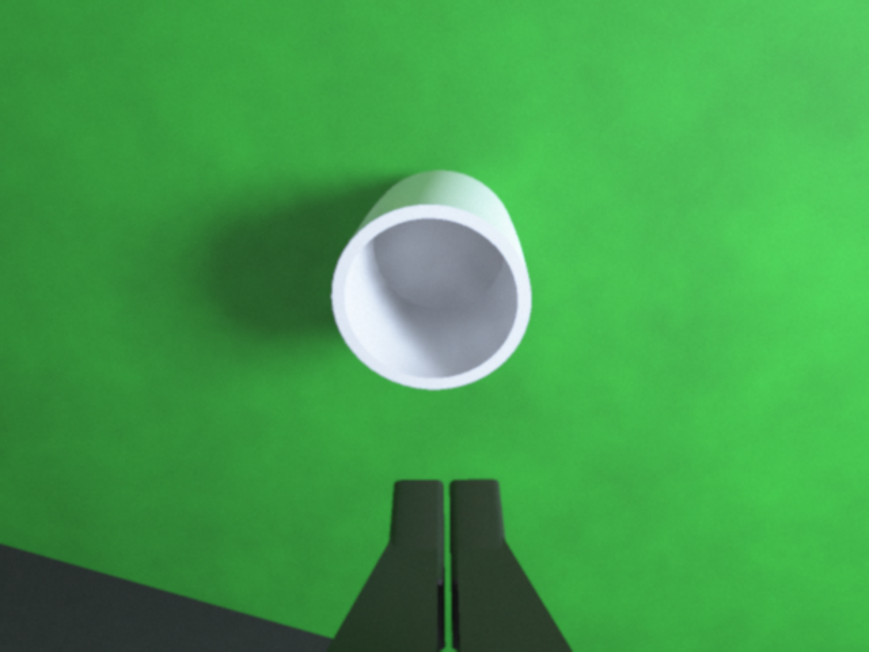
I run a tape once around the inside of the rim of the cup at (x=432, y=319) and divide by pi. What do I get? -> 5.6 centimeters.
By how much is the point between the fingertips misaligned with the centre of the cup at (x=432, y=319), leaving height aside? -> 0.9 centimeters.
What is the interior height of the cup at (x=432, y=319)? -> 5.5 centimeters.
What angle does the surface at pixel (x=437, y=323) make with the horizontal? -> 87°.
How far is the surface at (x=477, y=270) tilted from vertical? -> 90°.
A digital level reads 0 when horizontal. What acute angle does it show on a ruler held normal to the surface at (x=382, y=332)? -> 1°.
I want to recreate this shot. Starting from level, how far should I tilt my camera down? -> 65°.
